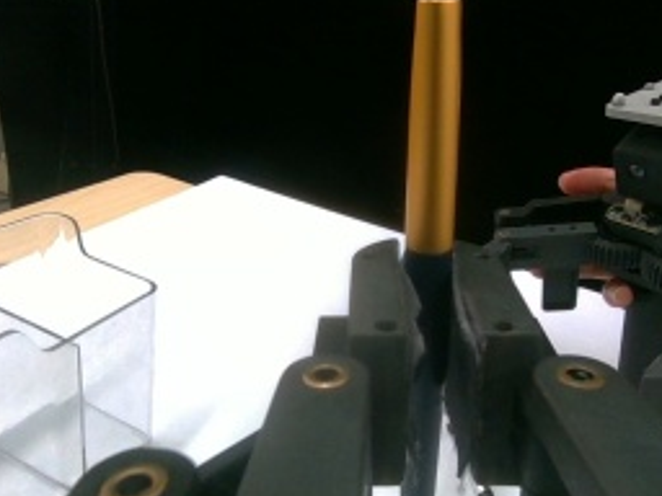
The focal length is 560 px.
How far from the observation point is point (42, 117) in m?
1.319

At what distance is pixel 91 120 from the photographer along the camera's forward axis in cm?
139.4

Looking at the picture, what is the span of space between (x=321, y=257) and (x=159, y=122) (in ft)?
3.397

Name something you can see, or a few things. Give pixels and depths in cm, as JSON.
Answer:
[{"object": "makeup brush", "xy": [433, 138], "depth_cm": 8.9}]

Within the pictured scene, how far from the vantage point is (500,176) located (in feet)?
3.419

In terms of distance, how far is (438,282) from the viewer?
94 mm

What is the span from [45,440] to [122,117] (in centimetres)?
135.2

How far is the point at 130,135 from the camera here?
1436 millimetres

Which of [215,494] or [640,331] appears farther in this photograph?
[640,331]

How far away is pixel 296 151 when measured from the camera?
121.6 centimetres

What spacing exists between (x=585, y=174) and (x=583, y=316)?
7.58 inches

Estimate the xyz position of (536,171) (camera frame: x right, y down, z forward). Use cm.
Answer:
(37.8, -14.0, 100.9)

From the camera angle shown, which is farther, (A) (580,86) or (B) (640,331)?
(A) (580,86)

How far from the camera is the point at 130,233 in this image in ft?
1.507

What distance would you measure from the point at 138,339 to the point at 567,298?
21.2 cm

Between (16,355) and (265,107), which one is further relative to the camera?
(265,107)

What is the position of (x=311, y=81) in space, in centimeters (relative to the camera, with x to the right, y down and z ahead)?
(-3.7, -33.7, 114.2)

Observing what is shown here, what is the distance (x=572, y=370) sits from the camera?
6.7 centimetres
